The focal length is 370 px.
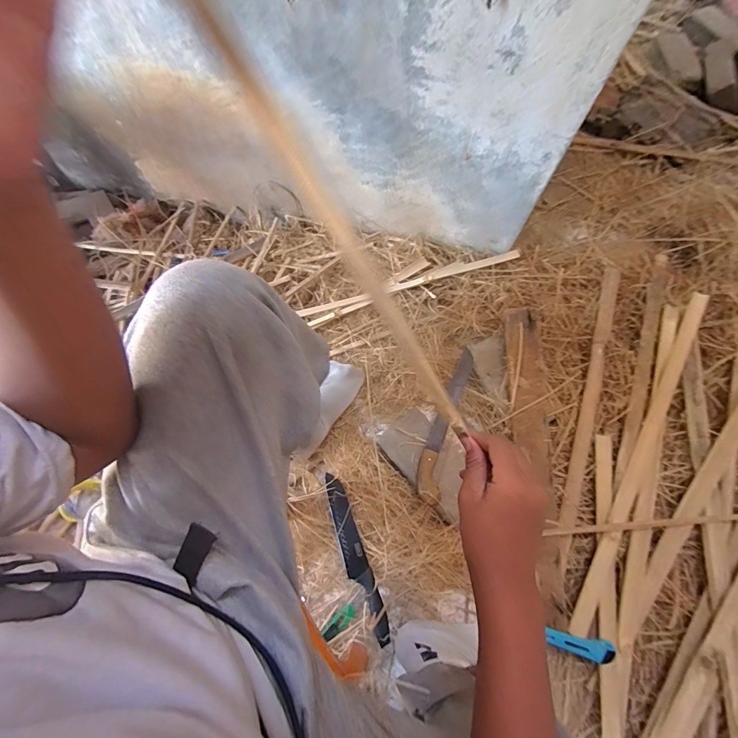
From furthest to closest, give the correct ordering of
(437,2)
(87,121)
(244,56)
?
(87,121)
(244,56)
(437,2)

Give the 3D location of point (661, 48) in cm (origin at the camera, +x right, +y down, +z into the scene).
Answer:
(90.0, -98.8, 114.3)

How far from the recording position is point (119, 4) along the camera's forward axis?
54.0cm

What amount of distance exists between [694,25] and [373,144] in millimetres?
1268

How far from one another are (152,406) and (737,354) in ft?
3.359

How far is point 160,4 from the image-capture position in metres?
0.535

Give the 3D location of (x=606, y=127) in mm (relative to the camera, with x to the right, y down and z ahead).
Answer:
(666, -677, 1042)

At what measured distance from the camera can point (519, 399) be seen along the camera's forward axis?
28.06 inches

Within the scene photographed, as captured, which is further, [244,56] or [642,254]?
[642,254]

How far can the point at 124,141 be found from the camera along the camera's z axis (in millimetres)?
809

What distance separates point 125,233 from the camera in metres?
0.877

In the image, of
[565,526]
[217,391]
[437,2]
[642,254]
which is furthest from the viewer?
[642,254]

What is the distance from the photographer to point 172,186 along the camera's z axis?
90.4 centimetres

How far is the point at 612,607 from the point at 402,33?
3.123 ft

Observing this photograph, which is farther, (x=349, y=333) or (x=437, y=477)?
(x=349, y=333)

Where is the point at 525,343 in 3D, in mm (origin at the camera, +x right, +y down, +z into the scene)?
(310, -50, 734)

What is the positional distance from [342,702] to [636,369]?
2.495 feet

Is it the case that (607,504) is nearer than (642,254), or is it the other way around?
(607,504)

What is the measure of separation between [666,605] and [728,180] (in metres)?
1.053

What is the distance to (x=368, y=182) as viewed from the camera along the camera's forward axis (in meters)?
0.761

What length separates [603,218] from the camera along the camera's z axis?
962 mm

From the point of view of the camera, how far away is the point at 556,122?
565 mm

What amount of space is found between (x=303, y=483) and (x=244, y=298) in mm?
468
